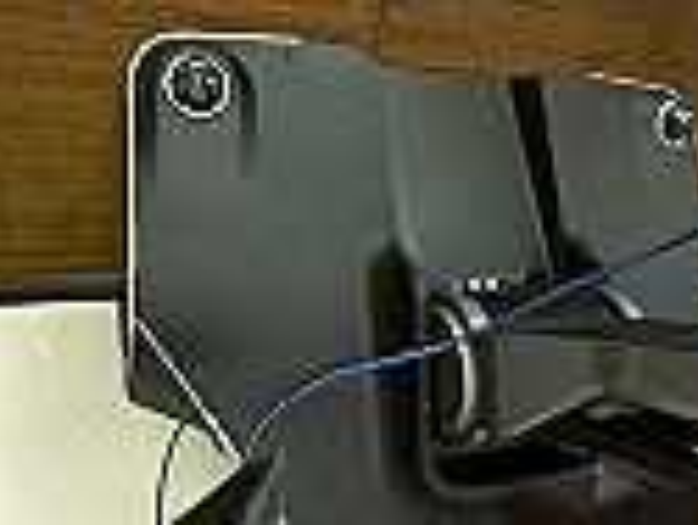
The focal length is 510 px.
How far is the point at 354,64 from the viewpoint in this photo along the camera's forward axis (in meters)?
0.479

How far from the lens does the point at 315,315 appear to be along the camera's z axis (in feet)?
1.397

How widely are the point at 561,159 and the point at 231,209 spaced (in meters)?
0.355

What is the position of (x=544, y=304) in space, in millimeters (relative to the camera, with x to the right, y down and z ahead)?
(152, 33, 391)

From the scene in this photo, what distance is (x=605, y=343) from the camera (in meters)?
0.290

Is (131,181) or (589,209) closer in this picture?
(131,181)

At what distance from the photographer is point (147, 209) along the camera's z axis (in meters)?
0.407

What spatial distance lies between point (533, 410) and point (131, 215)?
333 millimetres

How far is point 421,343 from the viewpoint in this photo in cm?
40.2

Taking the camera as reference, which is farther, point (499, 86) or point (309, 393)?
point (499, 86)

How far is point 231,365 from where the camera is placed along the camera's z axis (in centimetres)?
40.2

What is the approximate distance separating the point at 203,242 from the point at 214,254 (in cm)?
1.3

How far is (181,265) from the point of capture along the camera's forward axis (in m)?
0.408

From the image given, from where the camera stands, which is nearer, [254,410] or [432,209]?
[254,410]

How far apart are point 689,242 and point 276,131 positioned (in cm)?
49.8

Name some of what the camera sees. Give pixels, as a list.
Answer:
- thin blue cable (516,315)

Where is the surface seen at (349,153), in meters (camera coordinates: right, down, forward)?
(0.000, -0.100, 0.463)

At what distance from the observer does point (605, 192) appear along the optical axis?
559 mm
